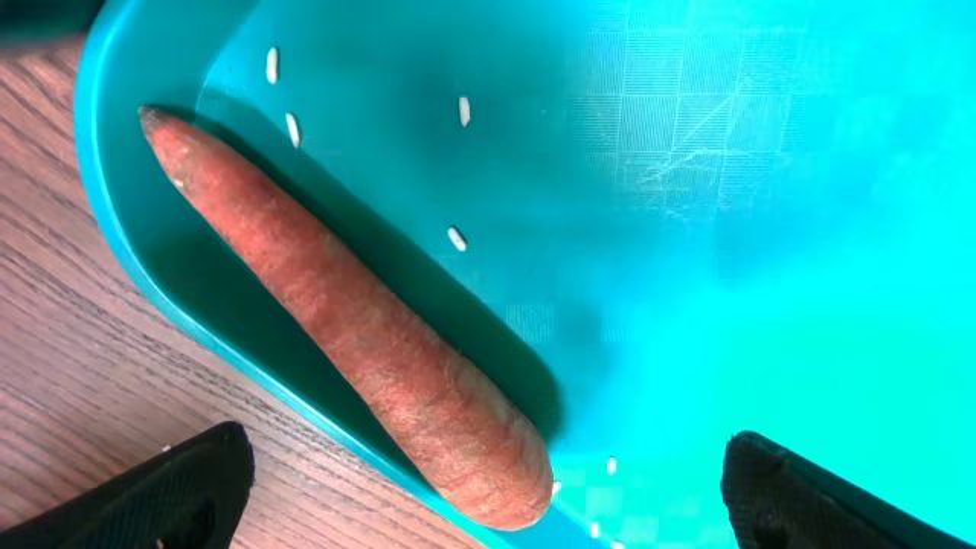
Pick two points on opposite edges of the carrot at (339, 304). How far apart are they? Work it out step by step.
Real span ≈ 12.9 cm
Opposite edges: (155, 110), (540, 516)
Span in pixels = sqrt((540 - 155)^2 + (516 - 110)^2) = 560 px
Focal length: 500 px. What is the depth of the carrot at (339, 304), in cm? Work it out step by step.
Depth = focal length * real span / span in pixels = 500 * 12.9 / 560 = 11.5 cm
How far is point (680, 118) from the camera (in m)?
0.110
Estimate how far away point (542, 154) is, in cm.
11.3
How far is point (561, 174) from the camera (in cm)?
11.5
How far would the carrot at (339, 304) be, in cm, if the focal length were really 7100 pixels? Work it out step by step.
Depth = focal length * real span / span in pixels = 7100 * 12.9 / 560 = 163.6 cm
